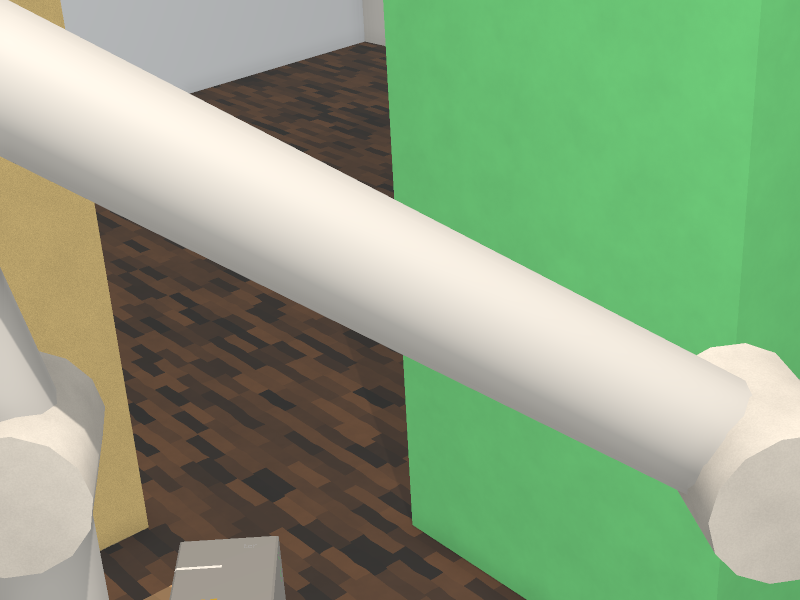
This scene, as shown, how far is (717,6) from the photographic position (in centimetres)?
126.0

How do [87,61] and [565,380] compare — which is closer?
[87,61]

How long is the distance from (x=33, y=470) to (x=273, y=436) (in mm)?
1759

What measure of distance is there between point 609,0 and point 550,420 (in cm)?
93.5

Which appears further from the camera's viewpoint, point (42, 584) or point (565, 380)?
point (42, 584)

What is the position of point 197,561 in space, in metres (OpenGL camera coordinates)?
(-0.075, -0.096, -0.470)

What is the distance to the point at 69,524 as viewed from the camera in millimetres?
551

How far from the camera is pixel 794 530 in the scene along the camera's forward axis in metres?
0.519

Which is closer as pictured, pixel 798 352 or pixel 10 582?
pixel 10 582

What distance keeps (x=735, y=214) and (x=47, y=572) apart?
0.932m

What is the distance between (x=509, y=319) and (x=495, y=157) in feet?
3.623

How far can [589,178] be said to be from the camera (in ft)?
4.832

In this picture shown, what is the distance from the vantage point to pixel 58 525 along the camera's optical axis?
21.66 inches

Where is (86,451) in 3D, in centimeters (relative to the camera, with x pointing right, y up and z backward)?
(-13.8, -6.7, -56.0)

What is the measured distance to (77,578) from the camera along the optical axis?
1.924 feet

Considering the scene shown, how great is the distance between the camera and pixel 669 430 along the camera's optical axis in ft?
1.687

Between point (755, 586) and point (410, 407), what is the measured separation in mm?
571

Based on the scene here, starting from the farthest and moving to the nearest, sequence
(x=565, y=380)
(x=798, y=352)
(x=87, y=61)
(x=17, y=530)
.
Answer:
(x=798, y=352), (x=17, y=530), (x=565, y=380), (x=87, y=61)

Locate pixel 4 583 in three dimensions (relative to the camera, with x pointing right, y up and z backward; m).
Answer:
(-0.179, -0.128, -0.576)

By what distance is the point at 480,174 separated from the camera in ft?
5.310

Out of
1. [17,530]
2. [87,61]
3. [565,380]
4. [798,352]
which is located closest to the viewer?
[87,61]

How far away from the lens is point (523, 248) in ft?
5.253
